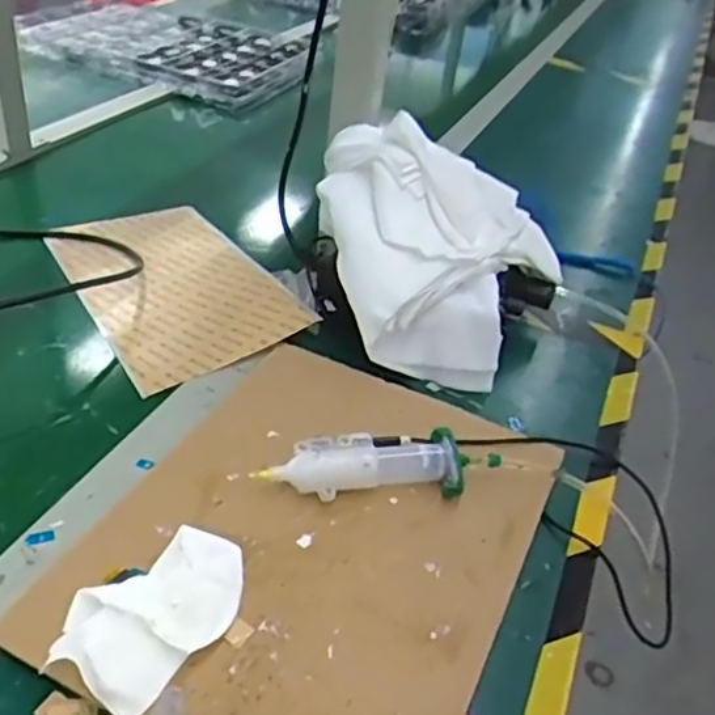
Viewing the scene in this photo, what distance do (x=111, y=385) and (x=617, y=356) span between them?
1.511ft

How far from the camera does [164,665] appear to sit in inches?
15.92

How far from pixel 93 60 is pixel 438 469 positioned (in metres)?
1.03

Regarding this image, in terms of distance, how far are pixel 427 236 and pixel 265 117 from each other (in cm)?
68.9

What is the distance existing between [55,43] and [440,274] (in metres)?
0.94

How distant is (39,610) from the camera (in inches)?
16.92

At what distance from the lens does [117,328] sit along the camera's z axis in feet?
2.24

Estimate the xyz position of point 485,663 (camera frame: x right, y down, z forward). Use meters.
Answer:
(0.074, 0.178, 0.446)

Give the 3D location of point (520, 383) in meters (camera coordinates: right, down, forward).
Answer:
(0.152, 0.024, 0.711)

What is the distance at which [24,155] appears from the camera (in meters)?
0.93

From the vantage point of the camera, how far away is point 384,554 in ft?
1.61

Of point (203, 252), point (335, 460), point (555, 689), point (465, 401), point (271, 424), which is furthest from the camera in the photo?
point (203, 252)

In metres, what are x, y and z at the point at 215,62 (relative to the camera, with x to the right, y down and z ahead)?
(-0.231, -0.481, 1.246)

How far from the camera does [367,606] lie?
0.46 meters

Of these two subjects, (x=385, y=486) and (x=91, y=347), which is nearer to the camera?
(x=385, y=486)

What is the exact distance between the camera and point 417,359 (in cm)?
67.6

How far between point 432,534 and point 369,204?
0.30m

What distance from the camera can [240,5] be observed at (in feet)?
5.88

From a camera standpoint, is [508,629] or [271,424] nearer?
[508,629]

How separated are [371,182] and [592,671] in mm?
981

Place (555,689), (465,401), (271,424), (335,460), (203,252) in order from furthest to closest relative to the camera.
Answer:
(203,252) > (465,401) > (271,424) > (335,460) > (555,689)

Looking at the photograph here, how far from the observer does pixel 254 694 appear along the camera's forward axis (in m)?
0.41
